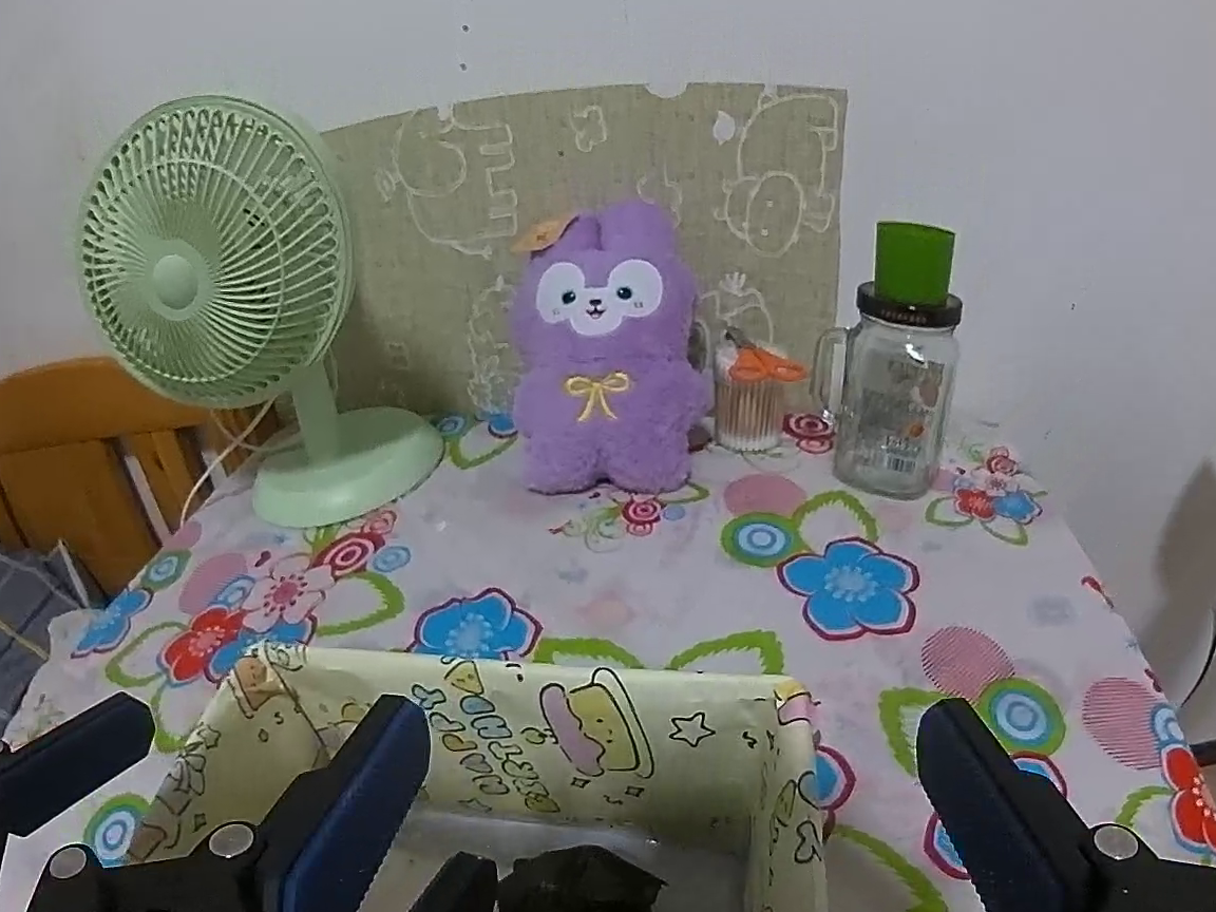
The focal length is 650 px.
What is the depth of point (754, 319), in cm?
52.4
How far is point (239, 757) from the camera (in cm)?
17.7
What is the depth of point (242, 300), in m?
0.305
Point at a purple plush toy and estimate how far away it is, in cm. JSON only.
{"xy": [609, 400], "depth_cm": 42.7}
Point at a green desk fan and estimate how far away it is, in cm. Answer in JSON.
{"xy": [215, 252], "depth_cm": 28.1}
